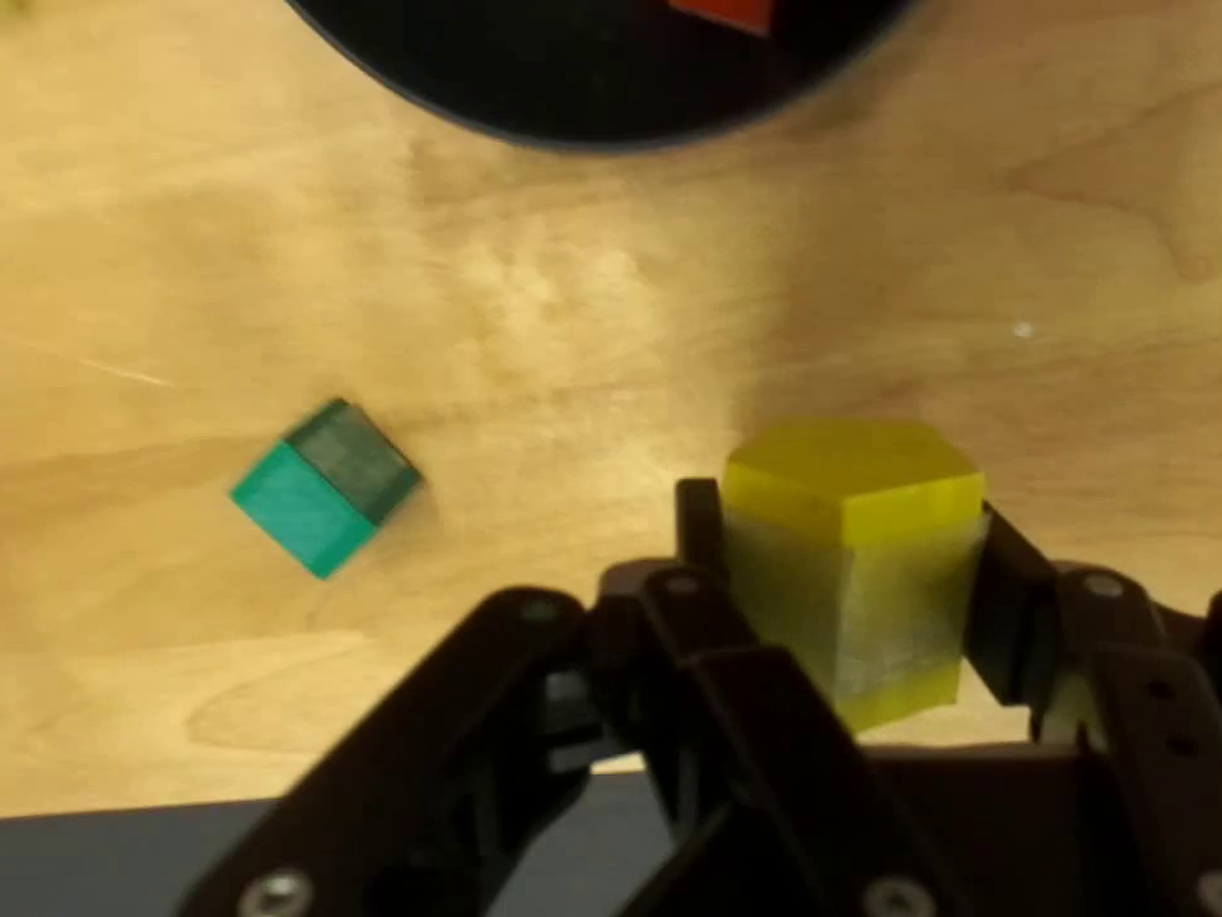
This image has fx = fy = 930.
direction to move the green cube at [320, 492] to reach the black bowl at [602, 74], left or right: right
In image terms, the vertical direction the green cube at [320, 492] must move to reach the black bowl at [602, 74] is up.
